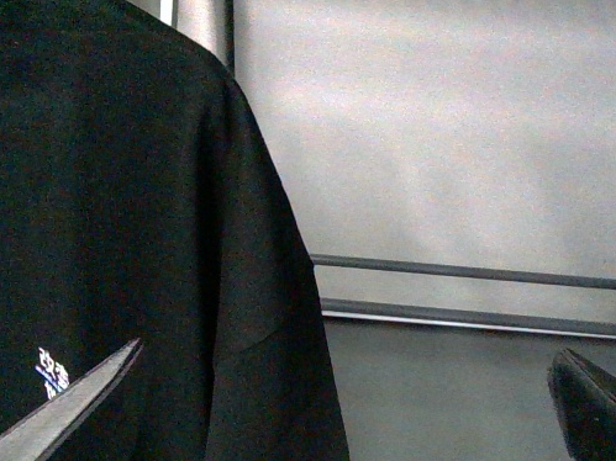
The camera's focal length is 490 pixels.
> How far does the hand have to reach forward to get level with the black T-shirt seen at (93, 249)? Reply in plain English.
Depth-wise, along the approach, the black T-shirt seen at (93, 249) lies in front of the fingers by 112 millimeters.
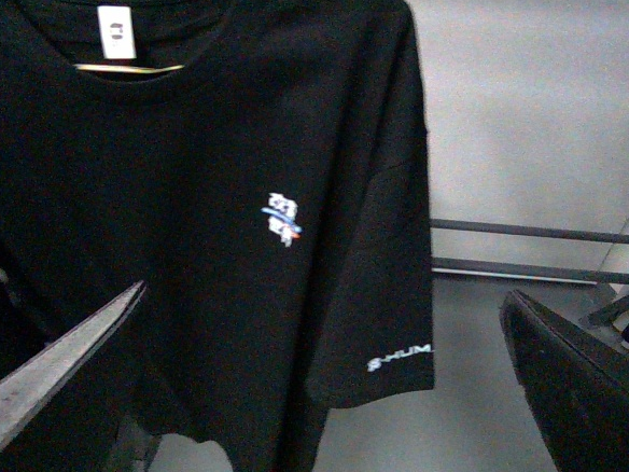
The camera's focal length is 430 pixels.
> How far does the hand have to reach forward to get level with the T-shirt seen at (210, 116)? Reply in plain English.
Depth-wise, along the approach, the T-shirt seen at (210, 116) lies in front of the fingers by 210 millimeters.
